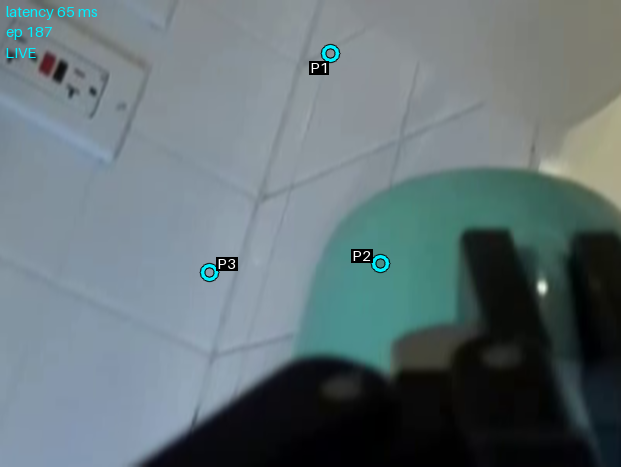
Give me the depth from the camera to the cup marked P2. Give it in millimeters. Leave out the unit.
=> 196
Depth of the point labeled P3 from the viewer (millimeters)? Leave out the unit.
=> 712
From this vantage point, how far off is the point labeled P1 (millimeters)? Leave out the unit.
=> 762
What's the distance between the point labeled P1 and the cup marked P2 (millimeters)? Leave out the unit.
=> 580
